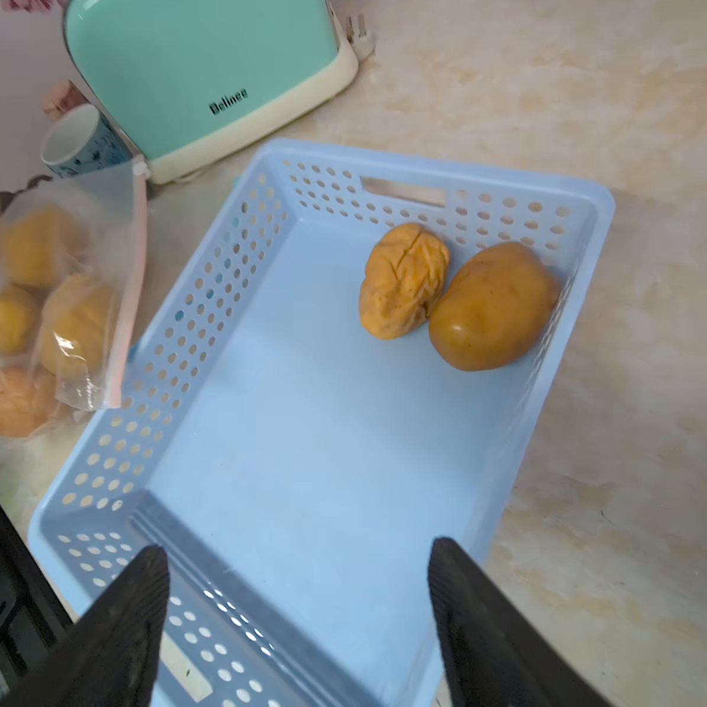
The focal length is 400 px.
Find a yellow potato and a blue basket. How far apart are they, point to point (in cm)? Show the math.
Yellow potato: at (408, 263), depth ~ 27.9 cm
Blue basket: at (298, 448), depth ~ 30.9 cm
Gap in the image plane ~ 15.0 cm
Depth gap = 30.9 - 27.9 = 3.0 cm
Total distance = sqrt(gap in the image plane**2 + depth gap**2) = sqrt(15.0**2 + 3.0**2) = 15.3 cm
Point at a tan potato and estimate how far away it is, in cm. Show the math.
Pixel: (491, 315)
Edge pixels: (457, 367), (532, 252)
Apparent size = sqrt((532 - 457)**2 + (367 - 252)**2) = 137 px
Physical size ~ 8.4 cm
Distance from the camera = focal length * physical size / apparent size = 400 * 8.4 / 137 = 24.5 cm
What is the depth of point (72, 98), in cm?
45.9
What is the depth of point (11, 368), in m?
0.338
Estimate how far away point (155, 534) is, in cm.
32.4
